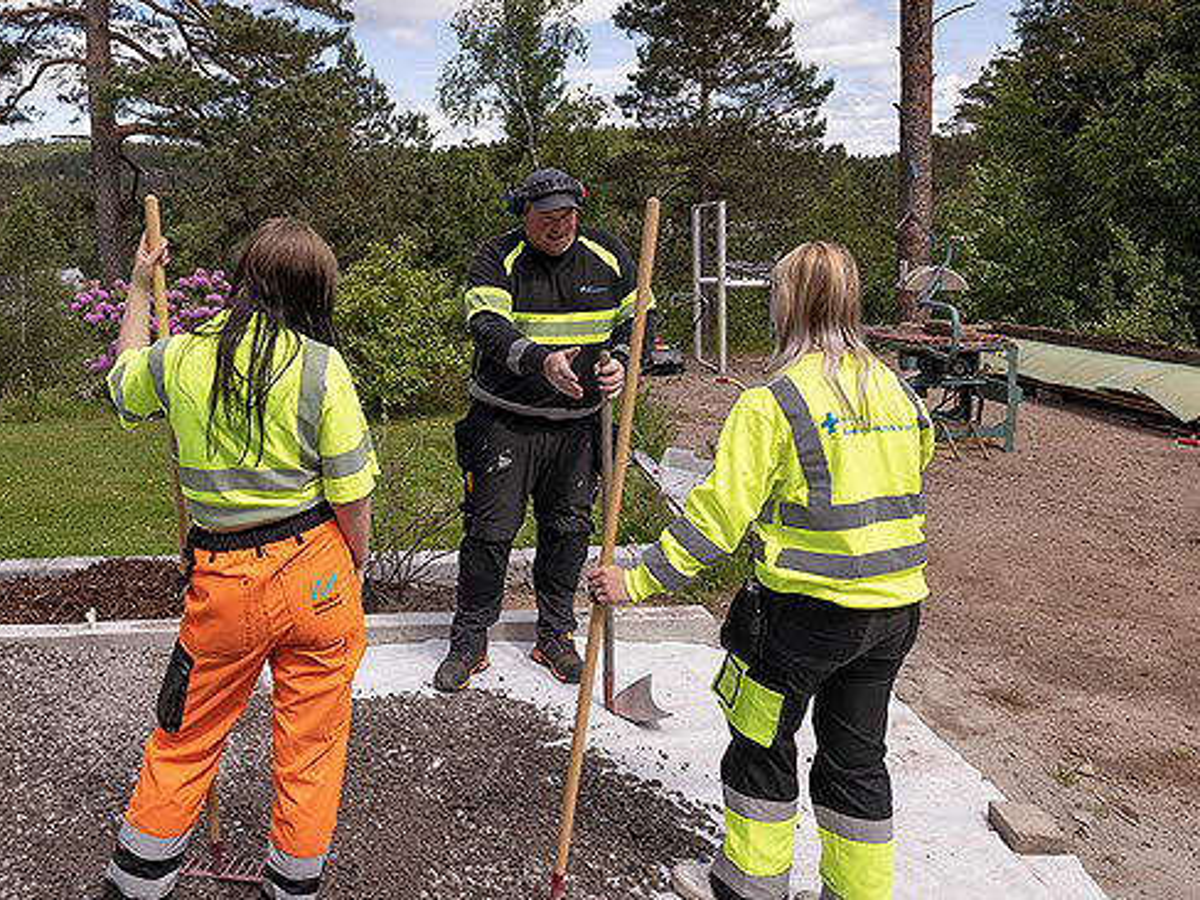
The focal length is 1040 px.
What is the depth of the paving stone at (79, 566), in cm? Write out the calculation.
Endpoints: (48, 568), (105, 558)
Actual size ~ 31.7 cm
Size in pixels = sqrt((105 - 48)**2 + (568 - 558)**2) = 58 px
Depth = focal length * actual size / size in pixels = 1040 * 31.7 / 58 = 568.4 cm
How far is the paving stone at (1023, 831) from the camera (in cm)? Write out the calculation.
Endpoints: (988, 822), (1066, 835)
Actual size ~ 24.1 cm
Size in pixels = sqrt((1066 - 988)**2 + (835 - 822)**2) = 79 px
Depth = focal length * actual size / size in pixels = 1040 * 24.1 / 79 = 317.3 cm
